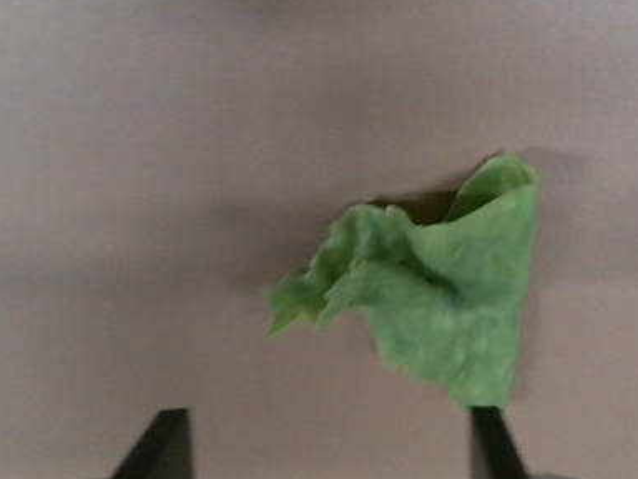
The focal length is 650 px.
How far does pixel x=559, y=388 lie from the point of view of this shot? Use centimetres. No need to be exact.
~26 centimetres
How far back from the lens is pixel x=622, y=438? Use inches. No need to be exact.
~10 inches
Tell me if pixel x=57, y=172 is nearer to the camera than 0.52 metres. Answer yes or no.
yes
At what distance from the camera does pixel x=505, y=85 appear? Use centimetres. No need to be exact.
~21 centimetres
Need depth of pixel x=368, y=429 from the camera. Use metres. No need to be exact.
~0.29 metres
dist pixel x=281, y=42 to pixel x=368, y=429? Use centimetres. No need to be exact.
~17 centimetres
